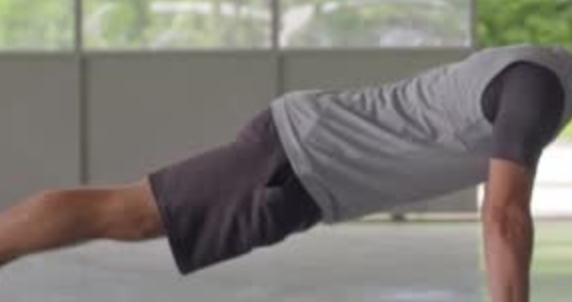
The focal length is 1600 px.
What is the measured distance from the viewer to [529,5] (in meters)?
31.9

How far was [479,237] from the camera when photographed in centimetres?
966

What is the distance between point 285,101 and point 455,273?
2.99m

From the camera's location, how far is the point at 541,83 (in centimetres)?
306

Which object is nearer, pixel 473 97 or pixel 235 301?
pixel 473 97

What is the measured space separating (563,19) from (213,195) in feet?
95.7

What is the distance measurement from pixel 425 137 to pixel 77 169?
390 inches

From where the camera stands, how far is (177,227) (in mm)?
3229

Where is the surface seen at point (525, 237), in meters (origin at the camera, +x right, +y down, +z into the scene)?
(0.46, 0.16, 3.03)

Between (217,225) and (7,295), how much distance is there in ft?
7.19

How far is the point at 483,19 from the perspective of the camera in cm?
3190

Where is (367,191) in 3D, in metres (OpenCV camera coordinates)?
(0.17, 0.08, 3.32)

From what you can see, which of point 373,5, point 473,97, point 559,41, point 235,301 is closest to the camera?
point 473,97

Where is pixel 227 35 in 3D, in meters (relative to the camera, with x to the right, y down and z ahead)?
(-0.47, -0.93, 12.80)

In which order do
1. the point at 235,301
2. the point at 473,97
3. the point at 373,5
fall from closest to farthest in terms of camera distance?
the point at 473,97 → the point at 235,301 → the point at 373,5

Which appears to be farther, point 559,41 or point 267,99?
point 559,41

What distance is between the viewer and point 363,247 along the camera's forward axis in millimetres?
8586

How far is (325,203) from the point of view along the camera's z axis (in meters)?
3.30

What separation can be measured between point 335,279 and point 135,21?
7.21 m

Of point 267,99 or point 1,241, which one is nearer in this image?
point 1,241

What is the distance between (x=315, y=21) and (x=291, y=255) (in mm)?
5067

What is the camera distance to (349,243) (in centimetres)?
911

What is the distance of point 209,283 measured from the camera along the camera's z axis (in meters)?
5.87
